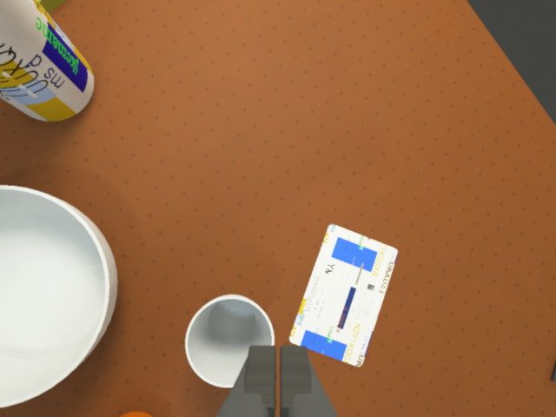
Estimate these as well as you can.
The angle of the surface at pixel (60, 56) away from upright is 0 degrees.
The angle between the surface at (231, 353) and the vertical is 8 degrees.
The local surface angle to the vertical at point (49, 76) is 0 degrees.
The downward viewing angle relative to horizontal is 81 degrees.
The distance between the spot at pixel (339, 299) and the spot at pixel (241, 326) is 2.7 inches.
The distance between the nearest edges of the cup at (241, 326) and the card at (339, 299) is 1.0 inches.
